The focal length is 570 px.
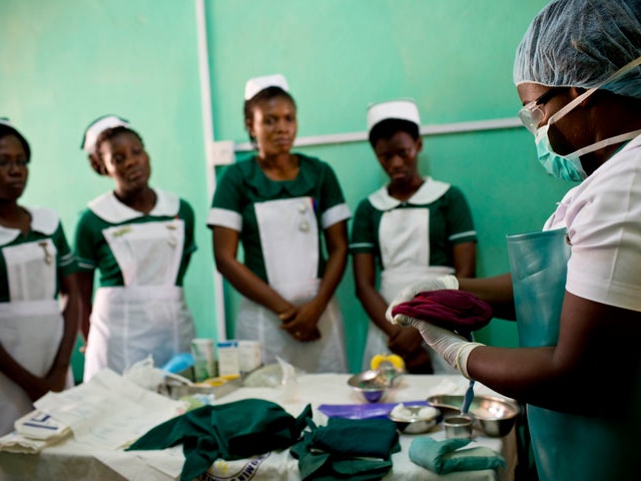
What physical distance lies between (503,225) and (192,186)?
1.72 metres

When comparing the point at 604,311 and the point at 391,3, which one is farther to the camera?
the point at 391,3

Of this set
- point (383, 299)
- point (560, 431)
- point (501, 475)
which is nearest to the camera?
point (560, 431)

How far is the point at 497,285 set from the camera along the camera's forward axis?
1.33m

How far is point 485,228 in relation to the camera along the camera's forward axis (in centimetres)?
273

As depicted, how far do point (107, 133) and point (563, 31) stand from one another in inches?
83.7

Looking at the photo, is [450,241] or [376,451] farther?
[450,241]

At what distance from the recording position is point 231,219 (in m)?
2.45

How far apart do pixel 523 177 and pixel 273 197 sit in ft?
3.76

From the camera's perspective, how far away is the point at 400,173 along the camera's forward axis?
2528 mm

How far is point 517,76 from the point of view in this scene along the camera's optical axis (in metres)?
1.14

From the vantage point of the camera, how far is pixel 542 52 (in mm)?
1052

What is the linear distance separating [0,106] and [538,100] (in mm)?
3423

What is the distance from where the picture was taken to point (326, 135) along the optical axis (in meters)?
2.99

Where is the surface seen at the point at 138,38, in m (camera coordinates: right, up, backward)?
(-1.06, 1.17, -3.32)

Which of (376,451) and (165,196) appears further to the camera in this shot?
(165,196)

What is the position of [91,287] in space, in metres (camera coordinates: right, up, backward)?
(-1.08, -0.22, -2.69)

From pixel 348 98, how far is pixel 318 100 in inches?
6.1

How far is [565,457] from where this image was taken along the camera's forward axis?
3.35 ft

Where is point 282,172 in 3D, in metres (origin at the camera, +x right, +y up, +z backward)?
(-0.17, 0.30, -2.58)

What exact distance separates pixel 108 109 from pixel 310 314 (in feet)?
6.37

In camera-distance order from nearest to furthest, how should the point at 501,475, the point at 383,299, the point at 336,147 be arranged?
1. the point at 501,475
2. the point at 383,299
3. the point at 336,147

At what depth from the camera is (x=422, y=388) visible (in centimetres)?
183
